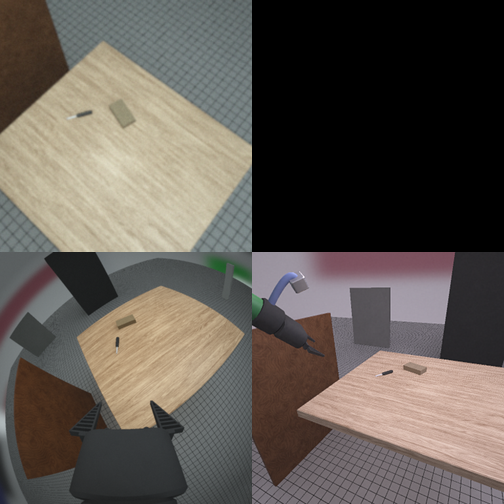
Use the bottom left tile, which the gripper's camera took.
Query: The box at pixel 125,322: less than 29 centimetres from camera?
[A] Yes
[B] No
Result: [B]
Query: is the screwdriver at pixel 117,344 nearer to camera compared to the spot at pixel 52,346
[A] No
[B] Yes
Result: [B]
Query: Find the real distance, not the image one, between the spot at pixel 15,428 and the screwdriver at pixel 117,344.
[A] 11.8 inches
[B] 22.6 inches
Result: [B]
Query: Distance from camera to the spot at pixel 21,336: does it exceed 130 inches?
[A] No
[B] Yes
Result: [A]
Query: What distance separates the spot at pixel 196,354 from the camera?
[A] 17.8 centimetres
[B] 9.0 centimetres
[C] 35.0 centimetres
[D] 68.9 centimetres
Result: [C]
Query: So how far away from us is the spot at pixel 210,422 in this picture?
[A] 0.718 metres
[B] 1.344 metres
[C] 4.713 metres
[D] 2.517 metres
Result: [A]
